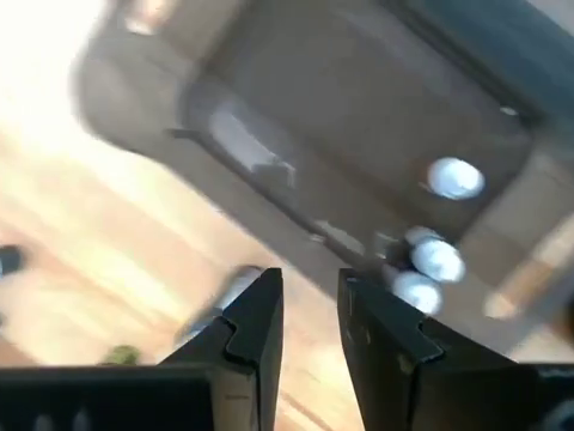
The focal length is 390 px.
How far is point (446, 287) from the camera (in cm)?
21.8
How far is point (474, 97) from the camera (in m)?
0.200
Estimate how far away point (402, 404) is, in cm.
6.4
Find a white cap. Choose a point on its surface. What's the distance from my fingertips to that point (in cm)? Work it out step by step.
Where the fingertips would meet: at (313, 284), depth ≈ 10.9 cm
White cap: at (455, 177), depth ≈ 16.8 cm
Ahead = object depth - fingertip depth = 16.8 - 10.9 = 5.9 cm
Right of the fingertips ≈ 6.8 cm
Down from the fingertips ≈ -3.6 cm
Total distance = sqrt(ahead^2 + right^2 + down^2) = sqrt(5.9^2 + 6.8^2 + (-3.6)^2) = 9.7 cm
